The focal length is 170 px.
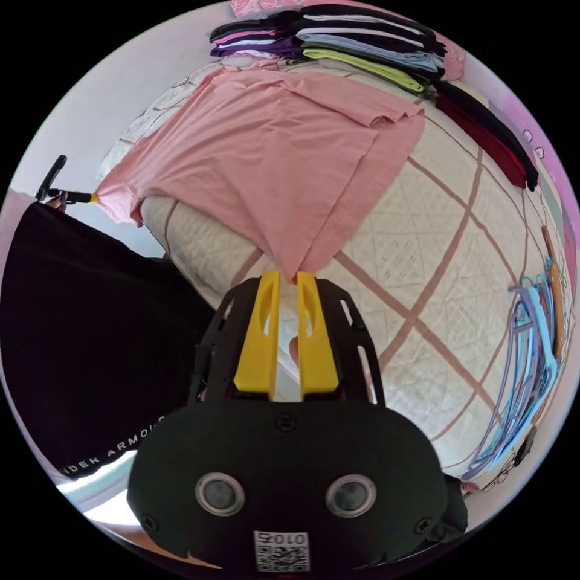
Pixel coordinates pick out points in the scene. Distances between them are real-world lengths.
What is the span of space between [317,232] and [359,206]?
61mm

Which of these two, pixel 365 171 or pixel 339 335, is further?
pixel 365 171

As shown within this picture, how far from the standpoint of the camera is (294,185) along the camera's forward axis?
17.4cm

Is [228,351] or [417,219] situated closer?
[228,351]

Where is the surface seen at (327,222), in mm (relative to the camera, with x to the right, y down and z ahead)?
(40, -81, 172)

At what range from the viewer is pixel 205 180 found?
19.7 centimetres

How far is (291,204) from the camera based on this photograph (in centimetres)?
17.3

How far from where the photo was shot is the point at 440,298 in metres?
0.147

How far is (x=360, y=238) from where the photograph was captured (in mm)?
170

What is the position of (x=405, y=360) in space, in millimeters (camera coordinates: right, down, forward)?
(122, 67, 148)

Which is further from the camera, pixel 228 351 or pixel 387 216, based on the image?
pixel 387 216

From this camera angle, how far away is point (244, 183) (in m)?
0.184

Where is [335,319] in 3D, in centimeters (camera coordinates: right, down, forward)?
(2.3, 1.2, 8.4)

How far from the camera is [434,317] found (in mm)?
147

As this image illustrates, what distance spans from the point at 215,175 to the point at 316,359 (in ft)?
0.872

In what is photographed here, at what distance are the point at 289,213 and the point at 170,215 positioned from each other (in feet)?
0.652

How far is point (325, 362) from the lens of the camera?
0.222ft

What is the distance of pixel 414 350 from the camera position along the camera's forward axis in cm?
14.8

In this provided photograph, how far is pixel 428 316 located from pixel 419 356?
0.145ft

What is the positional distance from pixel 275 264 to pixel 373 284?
10.6 cm

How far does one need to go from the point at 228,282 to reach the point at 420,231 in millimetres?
236
